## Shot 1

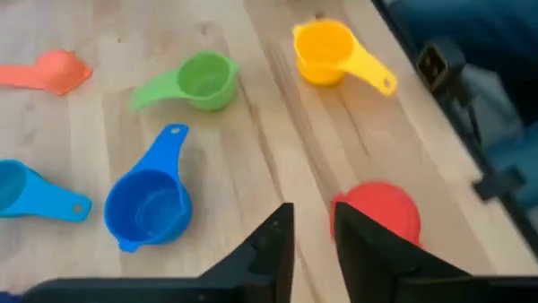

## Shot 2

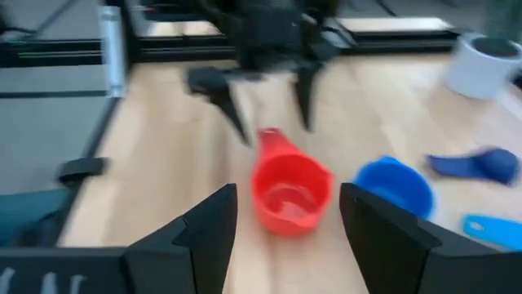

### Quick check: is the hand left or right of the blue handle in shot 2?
left

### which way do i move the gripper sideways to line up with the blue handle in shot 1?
left

